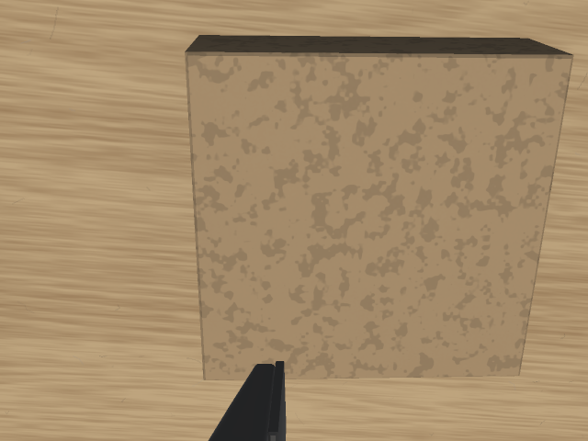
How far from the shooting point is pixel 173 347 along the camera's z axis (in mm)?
230

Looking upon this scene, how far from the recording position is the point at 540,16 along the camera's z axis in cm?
19.0

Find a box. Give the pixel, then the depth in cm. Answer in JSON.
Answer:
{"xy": [370, 200], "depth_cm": 17.4}

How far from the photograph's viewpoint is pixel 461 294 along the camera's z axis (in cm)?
18.6

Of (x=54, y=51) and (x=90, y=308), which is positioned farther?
(x=90, y=308)

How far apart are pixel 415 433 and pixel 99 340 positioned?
0.122 meters

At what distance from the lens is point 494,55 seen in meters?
0.160

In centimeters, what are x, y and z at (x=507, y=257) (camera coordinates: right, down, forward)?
(6.0, 1.0, 18.2)

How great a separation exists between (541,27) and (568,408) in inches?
5.61

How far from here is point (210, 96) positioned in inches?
6.38

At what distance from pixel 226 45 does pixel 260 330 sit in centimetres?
8.0

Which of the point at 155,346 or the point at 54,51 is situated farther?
the point at 155,346

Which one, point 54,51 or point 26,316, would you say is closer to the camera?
point 54,51

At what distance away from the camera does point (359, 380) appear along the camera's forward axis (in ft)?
0.780

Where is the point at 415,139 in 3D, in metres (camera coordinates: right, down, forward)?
(0.031, -0.021, 0.168)

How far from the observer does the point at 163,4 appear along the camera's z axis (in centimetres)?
18.6

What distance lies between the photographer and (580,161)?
0.207 meters

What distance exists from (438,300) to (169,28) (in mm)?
110
